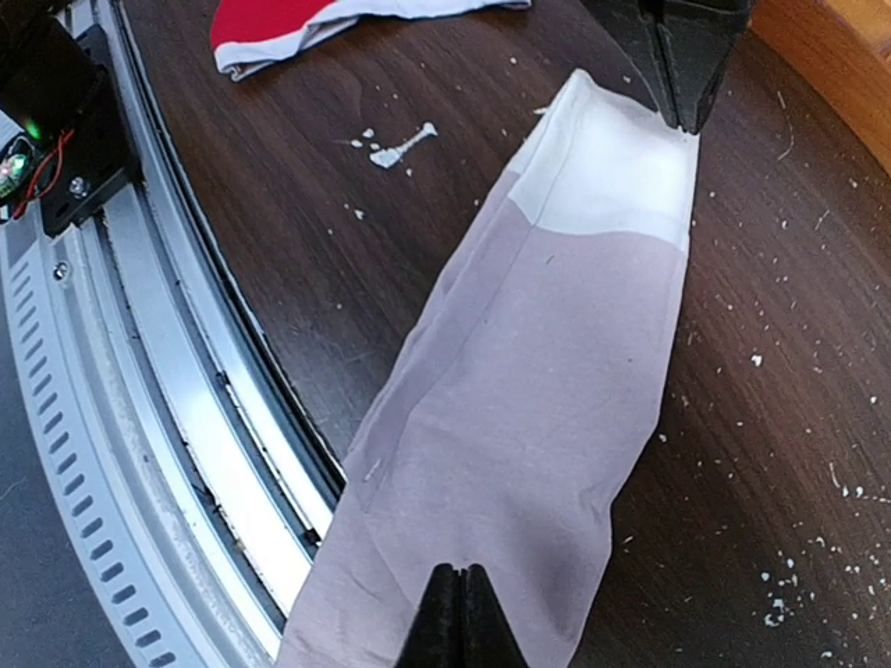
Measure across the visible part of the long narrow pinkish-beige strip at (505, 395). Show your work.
Physical size ≈ 9.6 cm
Edges: (398, 358), (645, 445)
Size in pixels = sqrt((645 - 398)^2 + (445 - 358)^2) = 262 px
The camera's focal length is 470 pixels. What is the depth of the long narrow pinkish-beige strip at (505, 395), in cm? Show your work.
Distance from the camera = focal length * physical size / size in pixels = 470 * 9.6 / 262 = 17.2 cm
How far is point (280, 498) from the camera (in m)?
0.163
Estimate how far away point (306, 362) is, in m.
0.175
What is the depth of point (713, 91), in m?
0.118
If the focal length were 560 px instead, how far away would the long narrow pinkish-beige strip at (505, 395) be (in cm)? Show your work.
Distance from the camera = focal length * physical size / size in pixels = 560 * 9.6 / 262 = 20.5 cm
